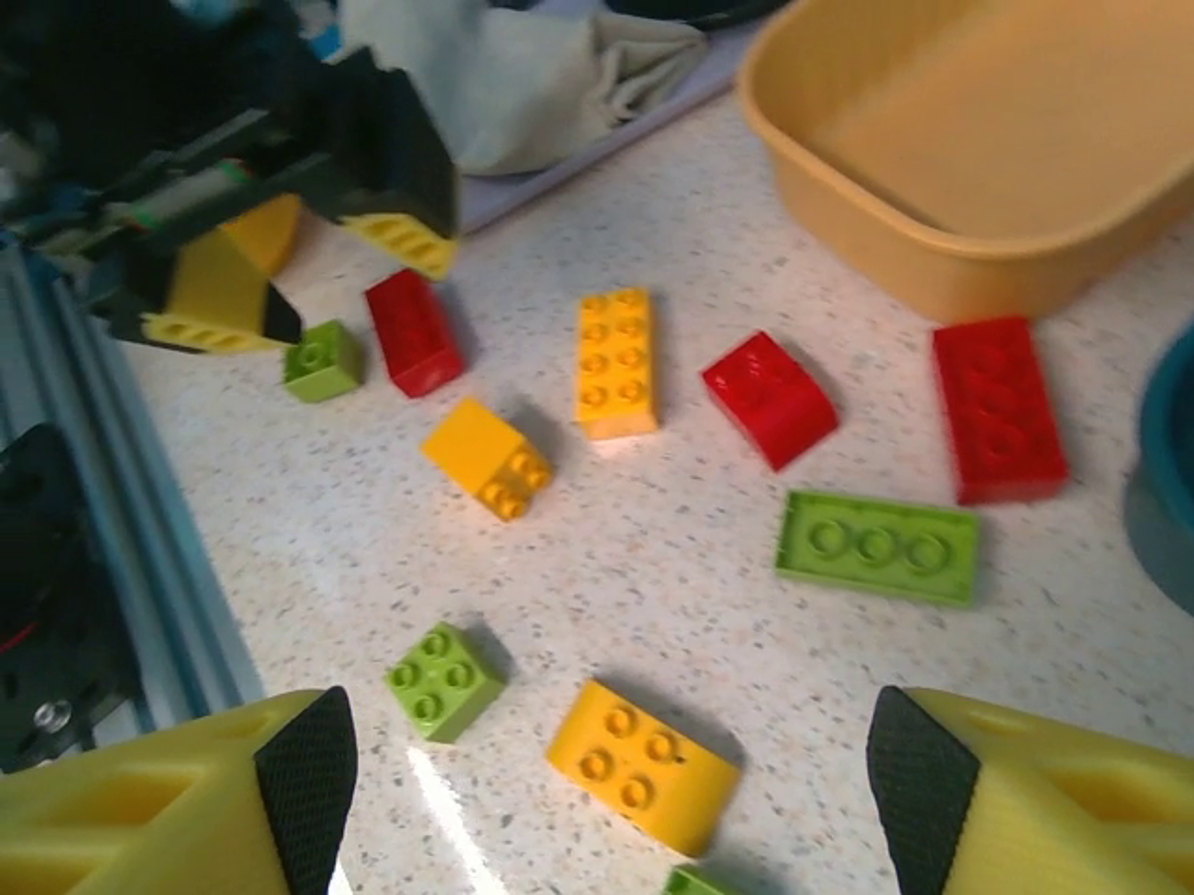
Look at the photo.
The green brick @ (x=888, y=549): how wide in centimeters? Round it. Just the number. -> 3
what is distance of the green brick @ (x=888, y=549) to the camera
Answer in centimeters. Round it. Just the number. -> 25
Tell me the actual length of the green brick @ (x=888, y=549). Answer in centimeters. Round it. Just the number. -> 6
